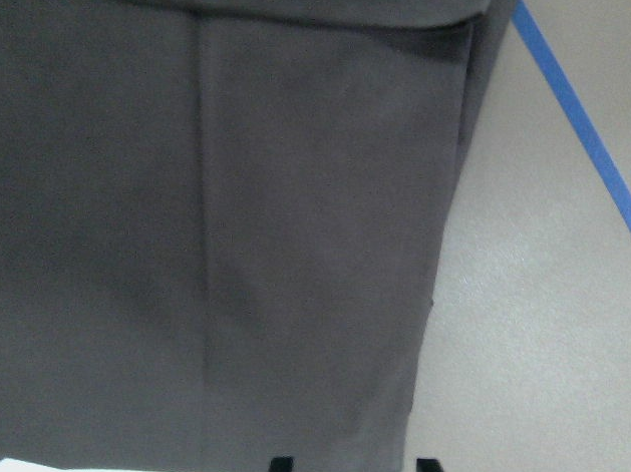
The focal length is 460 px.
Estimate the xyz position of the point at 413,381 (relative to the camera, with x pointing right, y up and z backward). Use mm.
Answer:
(56, -82, -263)

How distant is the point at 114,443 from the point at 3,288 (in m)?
0.102

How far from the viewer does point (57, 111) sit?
0.230m

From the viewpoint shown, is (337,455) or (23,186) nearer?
(23,186)

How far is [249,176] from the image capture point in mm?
240

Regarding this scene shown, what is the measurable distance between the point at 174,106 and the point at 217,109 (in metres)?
0.021

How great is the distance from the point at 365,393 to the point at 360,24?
196 millimetres

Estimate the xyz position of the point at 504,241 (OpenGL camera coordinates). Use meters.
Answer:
(0.104, -0.003, -0.256)

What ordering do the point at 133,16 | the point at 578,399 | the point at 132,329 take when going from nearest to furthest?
the point at 133,16 < the point at 132,329 < the point at 578,399

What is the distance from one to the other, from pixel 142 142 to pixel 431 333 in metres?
0.185

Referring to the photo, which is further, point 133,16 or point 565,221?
point 565,221

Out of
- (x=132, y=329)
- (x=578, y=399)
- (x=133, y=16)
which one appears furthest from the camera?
(x=578, y=399)

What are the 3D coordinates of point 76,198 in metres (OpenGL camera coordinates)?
(-0.121, 0.019, -0.236)

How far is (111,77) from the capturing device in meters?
0.229

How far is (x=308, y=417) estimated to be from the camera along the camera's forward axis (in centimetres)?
26.0

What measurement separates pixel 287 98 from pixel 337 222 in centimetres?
7.0

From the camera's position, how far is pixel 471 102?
0.243m

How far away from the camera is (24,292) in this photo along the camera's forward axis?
241 mm

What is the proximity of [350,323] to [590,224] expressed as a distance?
14.5 centimetres

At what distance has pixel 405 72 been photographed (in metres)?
0.241

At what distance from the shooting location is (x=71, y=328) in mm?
245

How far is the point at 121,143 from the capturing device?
234 mm

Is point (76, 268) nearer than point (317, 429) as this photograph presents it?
Yes
